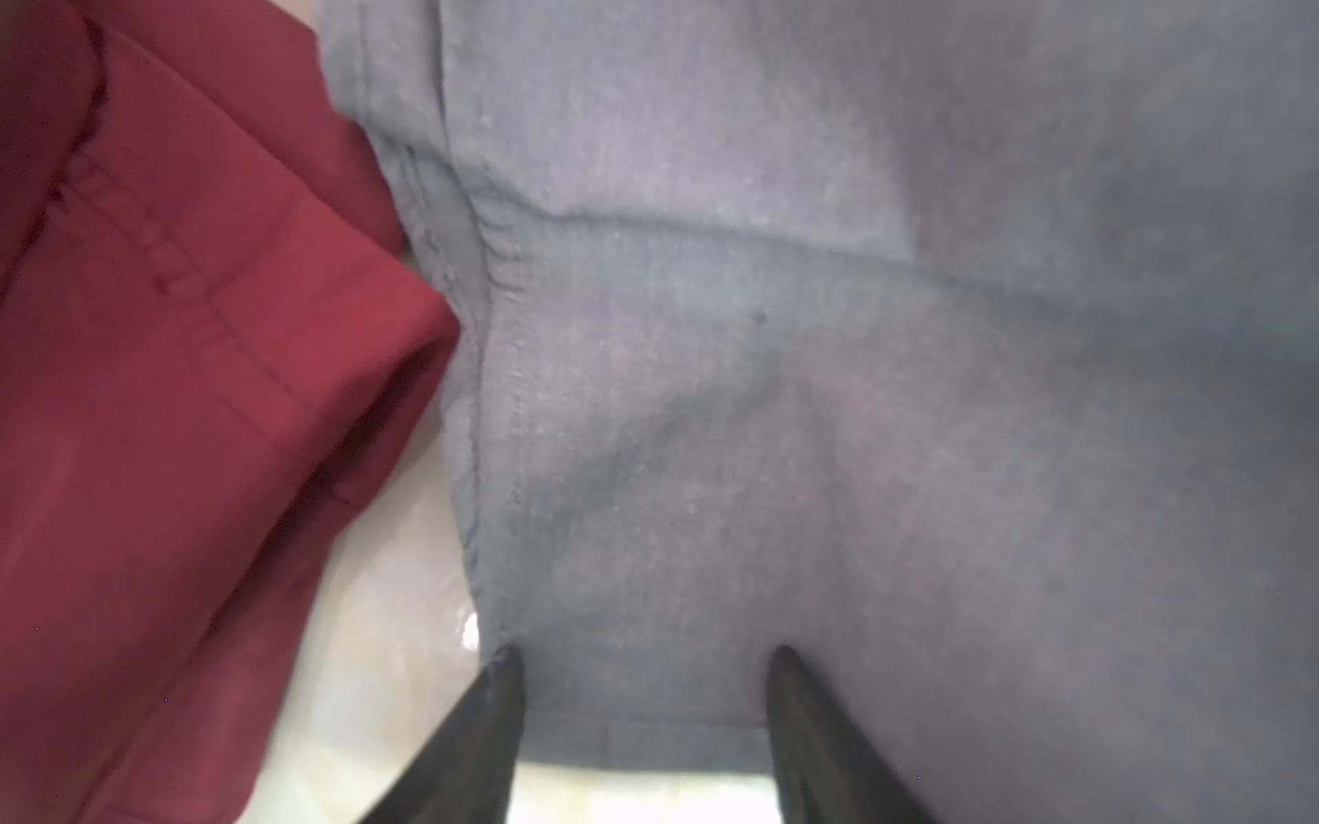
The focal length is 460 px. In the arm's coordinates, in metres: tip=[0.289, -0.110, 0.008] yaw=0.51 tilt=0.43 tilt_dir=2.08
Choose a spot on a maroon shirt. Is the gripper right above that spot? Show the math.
Maroon shirt: pixel (179, 358)
Spot straight below the gripper: (638, 678)
Offset right in the image ≈ -0.071 m
Offset up in the image ≈ 0.060 m
Image right, in the arm's axes = (cos(yaw), sin(yaw)) = (cos(0.51), sin(0.51)) = (0.873, 0.488)
Image up, in the arm's axes = (-sin(yaw), cos(yaw)) = (-0.488, 0.873)
Move = offset right * image right + offset up * image up = -0.071 * (0.873, 0.488) + 0.060 * (-0.488, 0.873) = (-0.091, 0.018) m
Goal = tip + move = (0.289, -0.110) + (-0.091, 0.018) = (0.198, -0.092) m
Length of the move = sqrt((-0.091)^2 + 0.018^2) = 0.093 m
Lined up (within 0.02 m)? 0.093 >= 0.02, so no
